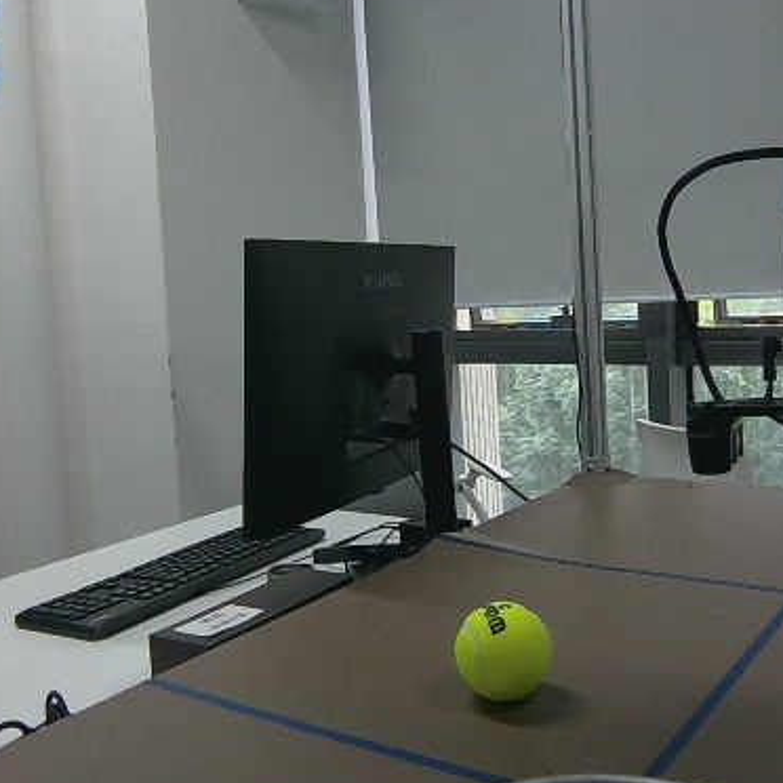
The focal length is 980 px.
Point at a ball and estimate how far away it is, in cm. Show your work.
Pixel: (502, 647)
Opposite edges: (455, 651), (552, 651)
Apparent span = 552 − 455 = 97 px
Physical span ≈ 6.8 cm
Distance from the camera = focal length × physical span ÷ apparent span = 980 × 6.8 ÷ 97 = 68.7 cm
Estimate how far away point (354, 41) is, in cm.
287.1
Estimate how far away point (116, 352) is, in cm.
236.5
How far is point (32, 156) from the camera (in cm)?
238.4
